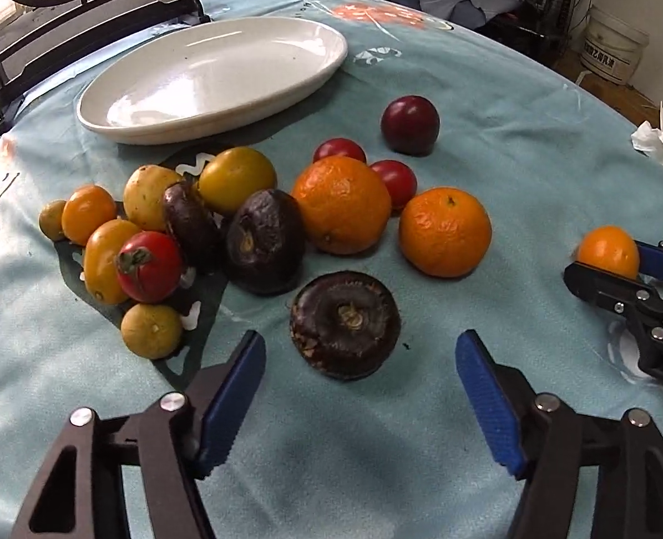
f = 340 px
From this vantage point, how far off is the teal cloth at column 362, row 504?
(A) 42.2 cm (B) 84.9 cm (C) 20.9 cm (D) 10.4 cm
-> D
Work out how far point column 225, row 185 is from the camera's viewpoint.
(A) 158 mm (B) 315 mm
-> A
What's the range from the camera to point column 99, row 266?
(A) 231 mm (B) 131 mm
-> B
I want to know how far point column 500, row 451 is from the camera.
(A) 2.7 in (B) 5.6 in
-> A
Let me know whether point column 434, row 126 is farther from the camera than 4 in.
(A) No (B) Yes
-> B
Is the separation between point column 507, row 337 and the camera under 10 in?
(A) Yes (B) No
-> A
